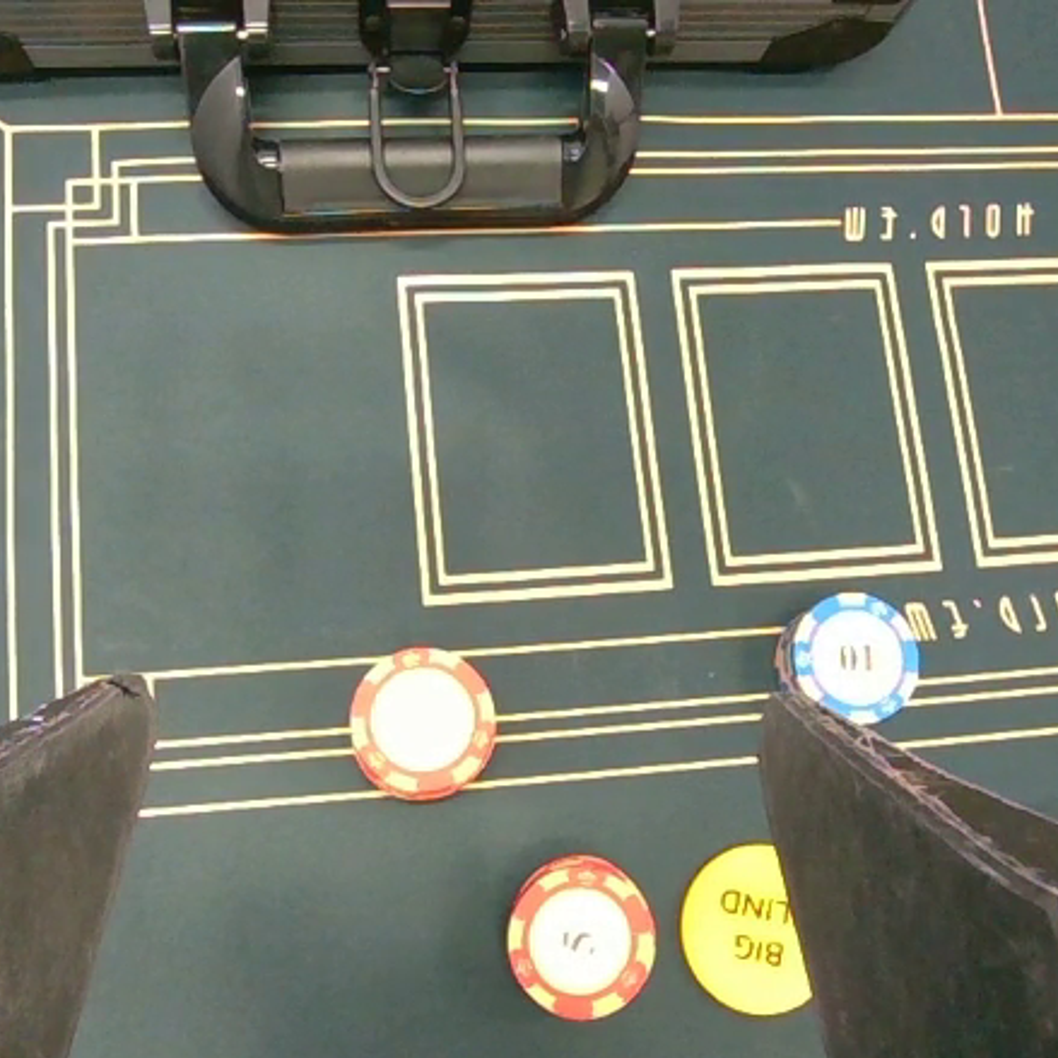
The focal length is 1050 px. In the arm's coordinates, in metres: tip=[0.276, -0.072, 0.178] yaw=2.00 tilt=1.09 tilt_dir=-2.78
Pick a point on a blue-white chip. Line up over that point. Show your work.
Blue-white chip: at (849, 637)
Where the gripper would land: (408, 756)
Error right in the picture ~ 0.133 m
Error up in the picture ~ 0.038 m
Picture right, in the arm's axes = (cos(yaw), sin(yaw)) = (cos(2.00), sin(2.00)) = (-0.416, 0.909)
Picture up, in the arm's axes = (-sin(yaw), cos(yaw)) = (-0.909, -0.416)
Move = error right * picture right + error up * picture up = 0.133 * (-0.416, 0.909) + 0.038 * (-0.909, -0.416) = (-0.090, 0.105) m
Target = tip + move = (0.276, -0.072) + (-0.090, 0.105) = (0.186, 0.033) m
Length of the move = sqrt((-0.090)**2 + 0.105**2) = 0.138 m
Lined up before the move (within 0.02 m)? 0.138 >= 0.02, so no
